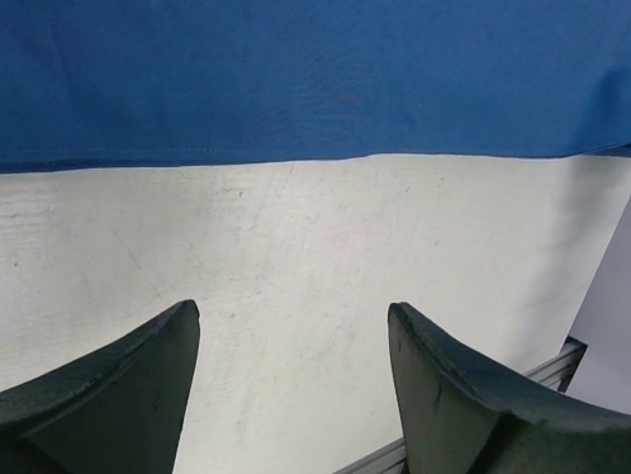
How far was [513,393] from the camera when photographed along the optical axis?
0.079 meters

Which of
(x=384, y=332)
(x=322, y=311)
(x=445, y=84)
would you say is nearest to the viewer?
(x=445, y=84)

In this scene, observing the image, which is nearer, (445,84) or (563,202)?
(445,84)

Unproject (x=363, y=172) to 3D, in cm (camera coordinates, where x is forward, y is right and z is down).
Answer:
(30.2, 2.9, -3.8)

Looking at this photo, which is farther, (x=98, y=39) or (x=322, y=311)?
(x=322, y=311)

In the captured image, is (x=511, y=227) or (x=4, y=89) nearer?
(x=4, y=89)

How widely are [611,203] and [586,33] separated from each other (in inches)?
13.06

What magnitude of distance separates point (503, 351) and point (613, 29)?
356 mm

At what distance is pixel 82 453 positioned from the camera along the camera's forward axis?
0.073 metres

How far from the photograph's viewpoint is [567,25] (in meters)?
0.316

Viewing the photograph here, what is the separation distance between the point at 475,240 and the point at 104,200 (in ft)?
1.032

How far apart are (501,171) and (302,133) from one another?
0.788ft

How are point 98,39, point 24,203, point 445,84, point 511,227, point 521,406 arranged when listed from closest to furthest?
point 521,406, point 98,39, point 24,203, point 445,84, point 511,227

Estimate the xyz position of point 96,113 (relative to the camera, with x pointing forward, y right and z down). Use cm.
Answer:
(17.1, -7.5, -4.2)

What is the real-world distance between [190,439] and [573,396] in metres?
0.704

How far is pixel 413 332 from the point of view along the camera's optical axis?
113 mm

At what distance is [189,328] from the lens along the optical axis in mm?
136

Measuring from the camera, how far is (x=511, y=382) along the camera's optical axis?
0.085m

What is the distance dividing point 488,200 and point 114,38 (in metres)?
0.325

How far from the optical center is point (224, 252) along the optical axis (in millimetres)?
261

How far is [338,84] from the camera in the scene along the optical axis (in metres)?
0.222

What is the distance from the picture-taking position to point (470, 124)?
11.52 inches

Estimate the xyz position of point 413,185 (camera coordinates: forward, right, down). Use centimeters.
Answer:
(34.0, 6.7, -3.5)
